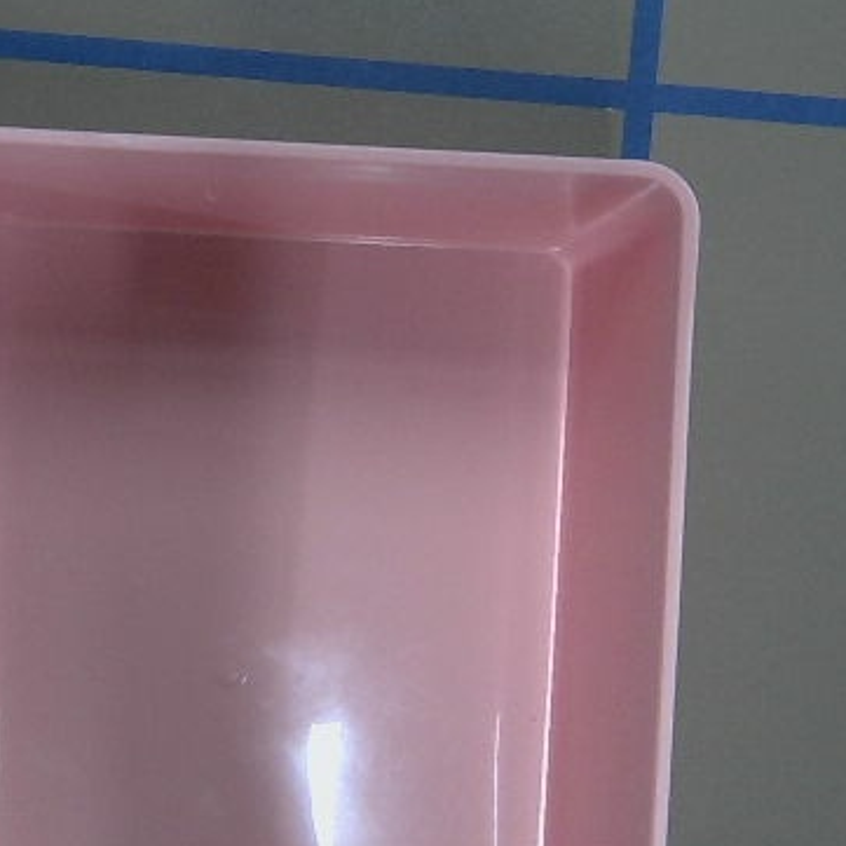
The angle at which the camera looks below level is 85°.
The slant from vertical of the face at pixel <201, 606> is 89°.
